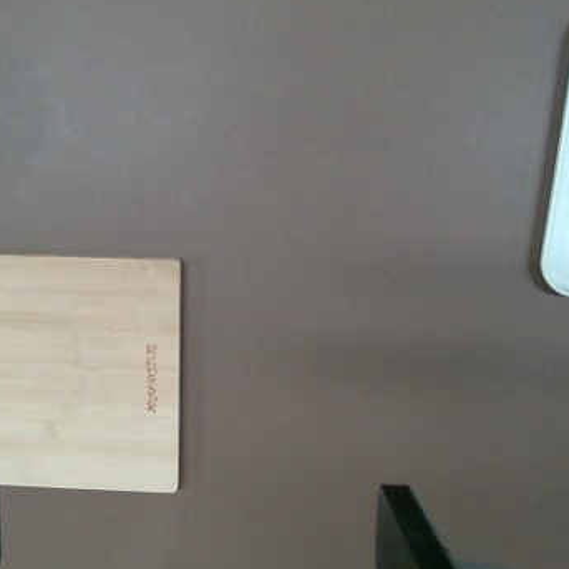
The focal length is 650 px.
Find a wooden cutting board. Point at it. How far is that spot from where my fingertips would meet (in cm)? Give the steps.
Where the fingertips would meet: pixel (188, 520), depth ≈ 16.4 cm
Wooden cutting board: pixel (48, 354), depth ≈ 63.2 cm
Forward = object depth − fingertip depth = 63.2 − 16.4 = 46.8 cm
Right of the fingertips ≈ -16.7 cm
Down from the fingertips ≈ 1.3 cm
Straight-line distance = √(forward² + right² + down²) = √(46.8² + (-16.7)² + 1.3²) = 49.7 cm
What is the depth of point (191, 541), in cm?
67.3
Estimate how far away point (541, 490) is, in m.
0.651
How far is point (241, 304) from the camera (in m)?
0.632
